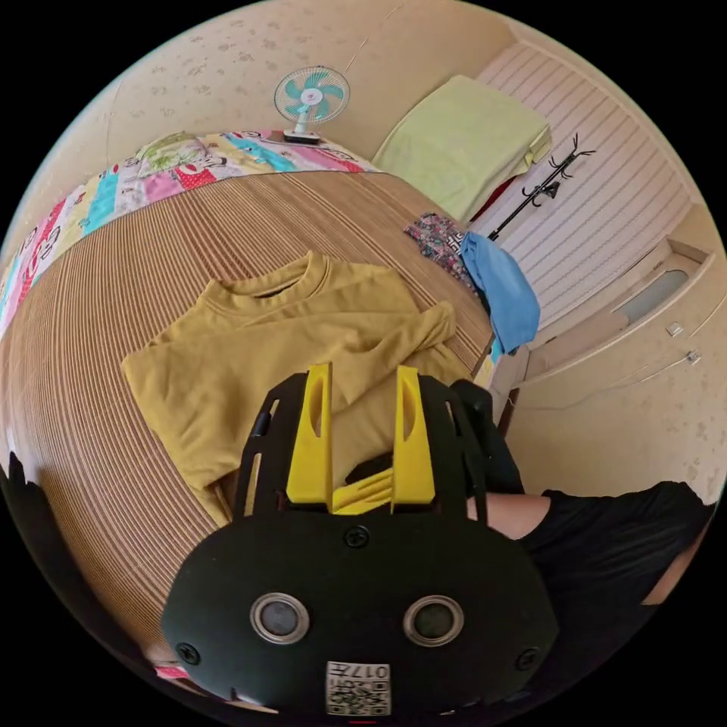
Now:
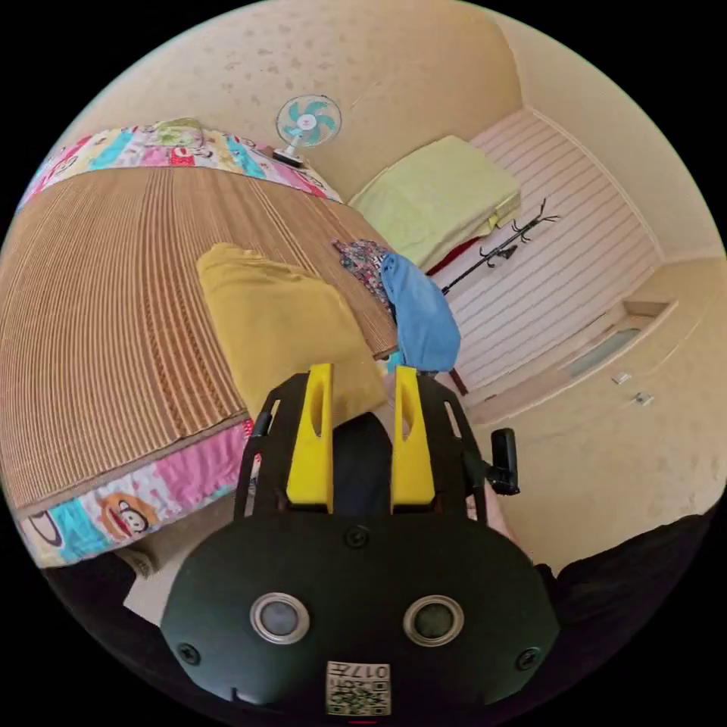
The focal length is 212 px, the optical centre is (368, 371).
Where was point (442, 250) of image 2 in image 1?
[484, 194]
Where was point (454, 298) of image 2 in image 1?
[504, 240]
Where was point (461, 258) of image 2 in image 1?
[503, 198]
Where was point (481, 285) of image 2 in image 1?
[528, 224]
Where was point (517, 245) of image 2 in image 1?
[559, 182]
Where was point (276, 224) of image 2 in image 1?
[345, 224]
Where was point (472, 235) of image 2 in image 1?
[510, 175]
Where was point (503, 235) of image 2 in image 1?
[542, 172]
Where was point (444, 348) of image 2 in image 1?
[528, 324]
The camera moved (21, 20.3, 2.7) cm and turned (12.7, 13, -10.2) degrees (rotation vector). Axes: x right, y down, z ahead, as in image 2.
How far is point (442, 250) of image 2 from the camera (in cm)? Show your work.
Match in image 1: (484, 194)
Lens distortion: too large to triangulate
Estimated depth ~ 230.9 cm
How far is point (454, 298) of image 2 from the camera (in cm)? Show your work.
Match in image 1: (504, 240)
Lens distortion: too large to triangulate
Estimated depth ~ 282.8 cm
